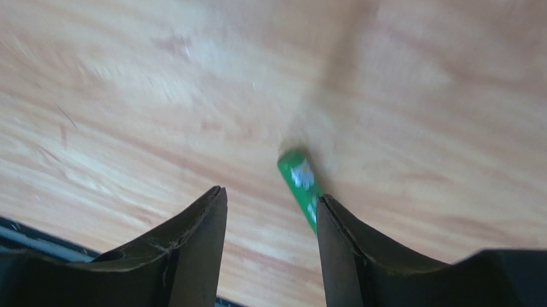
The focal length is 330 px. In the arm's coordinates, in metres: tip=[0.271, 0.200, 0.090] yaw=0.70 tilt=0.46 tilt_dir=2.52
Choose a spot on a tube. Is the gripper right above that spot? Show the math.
Tube: pixel (300, 182)
Spot straight below the gripper: (284, 140)
Gap right in the picture ≈ 0.012 m
Gap up in the picture ≈ -0.022 m
Picture right, in the arm's axes = (cos(yaw), sin(yaw)) = (cos(0.70), sin(0.70)) = (0.765, 0.644)
Picture up, in the arm's axes = (-sin(yaw), cos(yaw)) = (-0.644, 0.765)
Move = gap right * picture right + gap up * picture up = 0.012 * (0.765, 0.644) + (-0.022) * (-0.644, 0.765) = (0.023, -0.009) m
New position = tip + move = (0.271, 0.200) + (0.023, -0.009) = (0.294, 0.191) m
Length of the move = sqrt(0.023^2 + (-0.009)^2) = 0.025 m
Lined up (within 0.02 m)? 0.025 >= 0.02, so no
